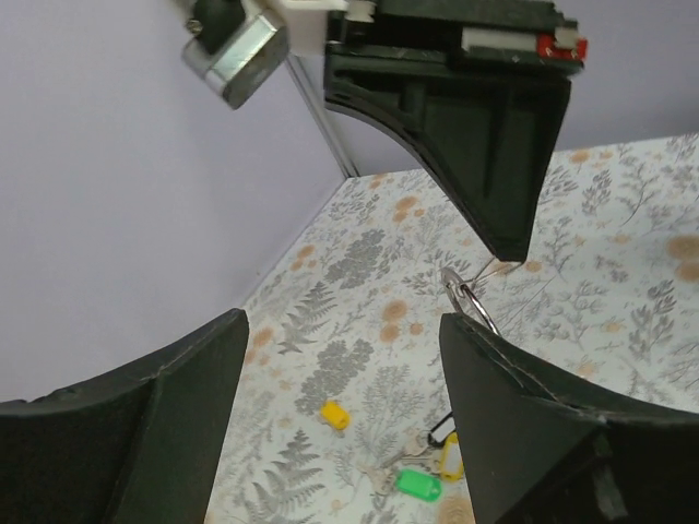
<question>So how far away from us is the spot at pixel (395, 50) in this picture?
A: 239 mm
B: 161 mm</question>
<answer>B</answer>
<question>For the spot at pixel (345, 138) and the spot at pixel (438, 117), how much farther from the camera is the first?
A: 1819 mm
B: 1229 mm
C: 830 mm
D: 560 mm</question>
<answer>C</answer>
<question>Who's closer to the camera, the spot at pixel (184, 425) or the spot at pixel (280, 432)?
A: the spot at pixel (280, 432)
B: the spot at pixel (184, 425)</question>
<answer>B</answer>
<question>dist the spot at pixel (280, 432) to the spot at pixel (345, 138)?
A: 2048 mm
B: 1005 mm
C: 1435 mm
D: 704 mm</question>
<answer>D</answer>
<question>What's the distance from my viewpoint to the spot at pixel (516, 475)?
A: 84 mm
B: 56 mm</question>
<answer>A</answer>
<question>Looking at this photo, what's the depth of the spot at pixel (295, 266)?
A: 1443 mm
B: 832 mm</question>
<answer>B</answer>
